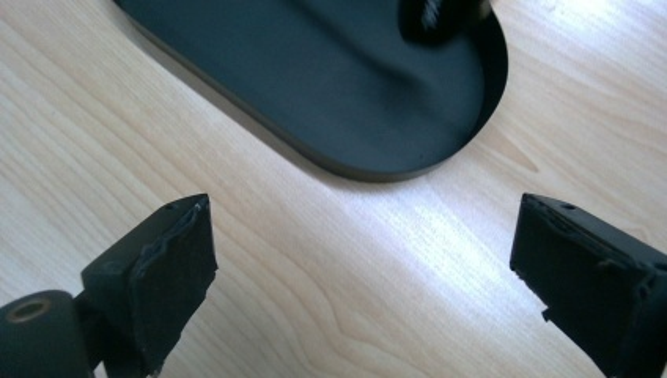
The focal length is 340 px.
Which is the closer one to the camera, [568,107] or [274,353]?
[274,353]

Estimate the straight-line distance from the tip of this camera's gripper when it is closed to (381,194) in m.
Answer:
0.111

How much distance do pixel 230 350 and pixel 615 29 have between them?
34.6cm

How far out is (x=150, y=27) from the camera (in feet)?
0.793

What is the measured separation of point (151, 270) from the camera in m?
0.064

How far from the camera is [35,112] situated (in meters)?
0.227

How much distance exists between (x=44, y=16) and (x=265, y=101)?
172mm

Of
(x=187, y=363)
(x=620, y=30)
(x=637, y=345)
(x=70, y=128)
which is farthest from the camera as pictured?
(x=620, y=30)

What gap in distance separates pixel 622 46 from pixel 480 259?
7.56 inches

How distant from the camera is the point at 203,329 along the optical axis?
0.202 meters

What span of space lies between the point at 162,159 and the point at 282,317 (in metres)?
0.127

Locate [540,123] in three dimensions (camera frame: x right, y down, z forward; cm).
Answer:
(14.2, -4.5, 23.3)

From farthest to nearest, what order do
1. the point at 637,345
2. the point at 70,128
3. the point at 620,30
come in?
the point at 620,30, the point at 70,128, the point at 637,345

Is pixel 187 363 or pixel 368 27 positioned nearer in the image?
pixel 187 363

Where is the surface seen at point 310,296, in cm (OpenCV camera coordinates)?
(-1.3, 6.6, 20.7)

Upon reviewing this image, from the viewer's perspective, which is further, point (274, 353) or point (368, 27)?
point (368, 27)

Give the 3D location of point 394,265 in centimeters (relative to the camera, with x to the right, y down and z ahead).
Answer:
(3.8, 4.8, 21.2)

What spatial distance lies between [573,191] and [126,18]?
0.331 m

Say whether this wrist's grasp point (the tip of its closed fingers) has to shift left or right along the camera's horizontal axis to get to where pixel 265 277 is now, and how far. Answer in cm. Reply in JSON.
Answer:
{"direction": "left", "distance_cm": 5.0}

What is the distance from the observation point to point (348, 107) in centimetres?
23.2

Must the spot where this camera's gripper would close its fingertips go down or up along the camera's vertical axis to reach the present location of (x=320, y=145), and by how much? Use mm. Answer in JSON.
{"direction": "up", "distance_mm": 35}

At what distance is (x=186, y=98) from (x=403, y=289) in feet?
0.622

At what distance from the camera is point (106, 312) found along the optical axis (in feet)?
0.199

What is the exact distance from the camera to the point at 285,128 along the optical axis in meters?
0.210

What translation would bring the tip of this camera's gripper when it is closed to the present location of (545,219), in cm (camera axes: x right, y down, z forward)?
(4.1, 0.1, -3.3)

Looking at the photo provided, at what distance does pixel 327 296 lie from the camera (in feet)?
0.681

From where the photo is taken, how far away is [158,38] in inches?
8.97
